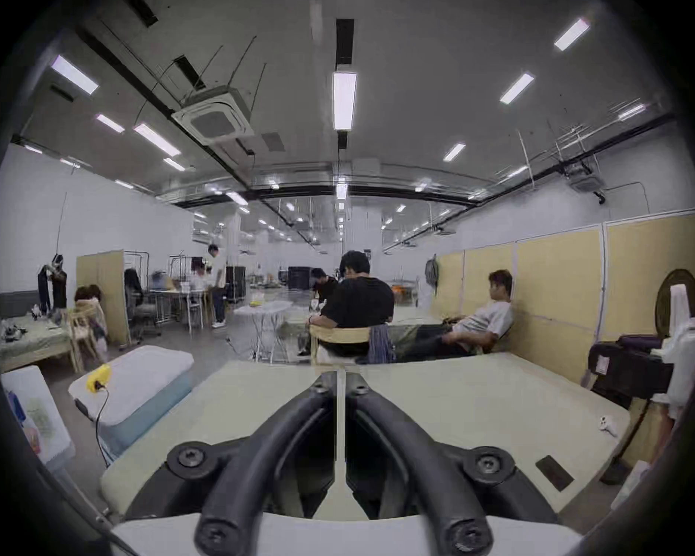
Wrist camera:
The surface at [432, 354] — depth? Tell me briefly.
Somewhere near 162 centimeters.

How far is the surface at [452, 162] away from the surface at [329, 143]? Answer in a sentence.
They're about 450 centimeters apart.

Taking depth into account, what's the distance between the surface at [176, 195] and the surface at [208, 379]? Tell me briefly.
Just about 874 centimeters.

